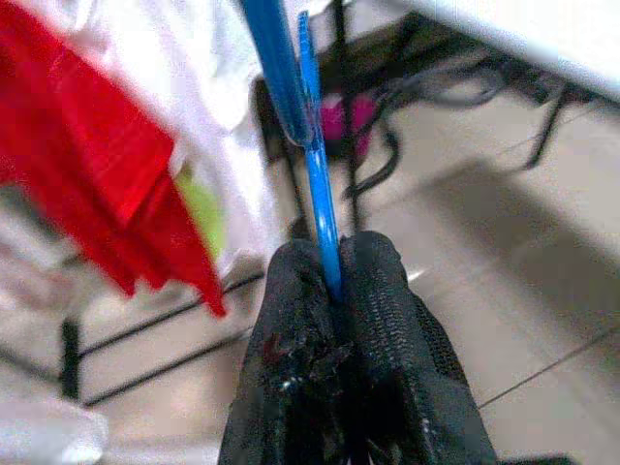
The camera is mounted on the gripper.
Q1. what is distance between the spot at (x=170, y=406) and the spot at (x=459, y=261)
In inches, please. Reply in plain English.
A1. The vector from the spot at (x=170, y=406) to the spot at (x=459, y=261) has a length of 28.1 inches.

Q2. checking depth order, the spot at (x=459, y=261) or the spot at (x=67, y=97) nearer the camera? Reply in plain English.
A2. Between the spot at (x=459, y=261) and the spot at (x=67, y=97), the one closer to the camera is the spot at (x=67, y=97).

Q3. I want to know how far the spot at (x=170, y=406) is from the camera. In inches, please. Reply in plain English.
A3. The spot at (x=170, y=406) has a depth from the camera of 31.7 inches.

